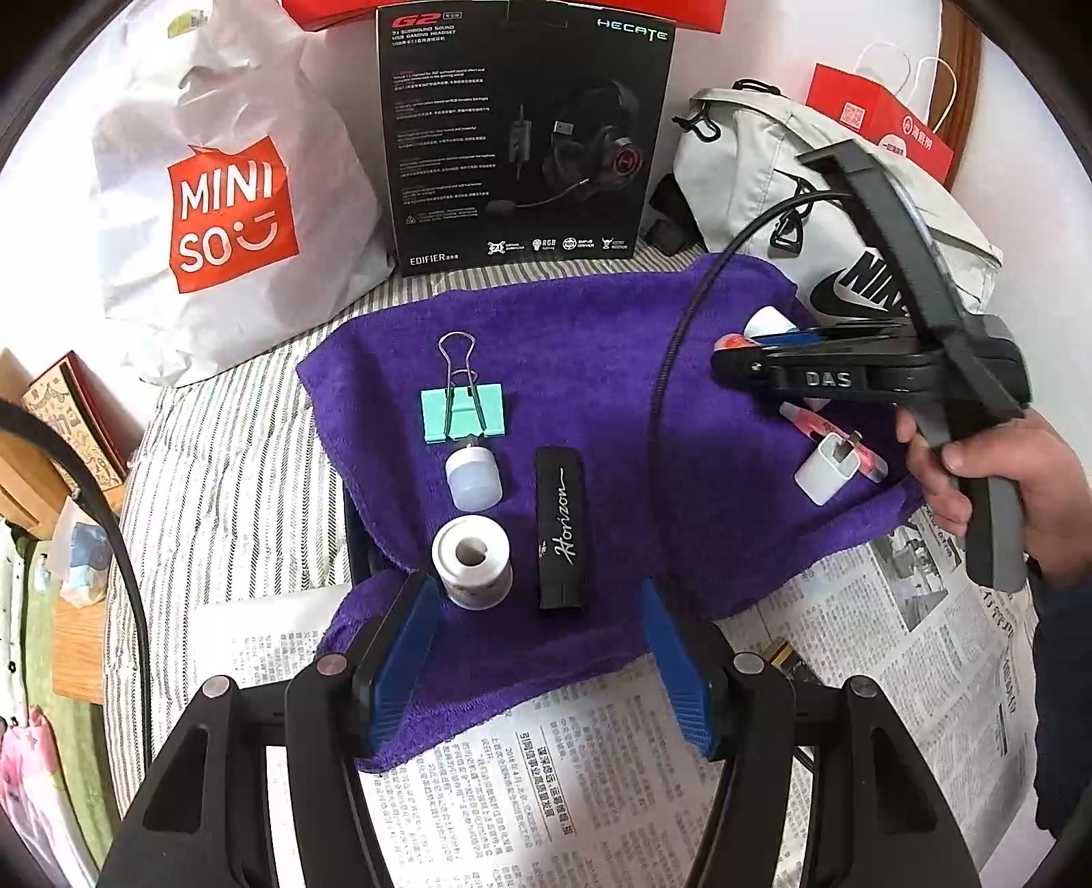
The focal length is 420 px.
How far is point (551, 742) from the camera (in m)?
0.141
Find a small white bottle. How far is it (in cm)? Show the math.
Location: (473, 476)
Edge pixels: (449, 486), (499, 472)
Apparent size = √((499 - 449)² + (486 - 472)²) = 52 px
Real size ≈ 2.3 cm
Depth = focal length × real size / apparent size = 420 × 2.3 / 52 = 18.6 cm
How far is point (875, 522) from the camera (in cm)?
16.6
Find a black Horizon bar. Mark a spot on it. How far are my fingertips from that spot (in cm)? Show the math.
Where the fingertips would meet: at (539, 584), depth ≈ 13.1 cm
Black Horizon bar: at (560, 528), depth ≈ 17.6 cm
Ahead = object depth - fingertip depth = 17.6 - 13.1 = 4.5 cm
Right of the fingertips ≈ 0.9 cm
Down from the fingertips ≈ -1.2 cm
Straight-line distance = √(ahead² + right² + down²) = √(4.5² + 0.9² + (-1.2)²) = 4.7 cm
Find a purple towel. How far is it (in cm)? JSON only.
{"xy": [586, 348], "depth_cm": 25.7}
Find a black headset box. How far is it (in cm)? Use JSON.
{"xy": [521, 130], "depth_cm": 22.4}
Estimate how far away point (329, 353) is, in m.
0.203
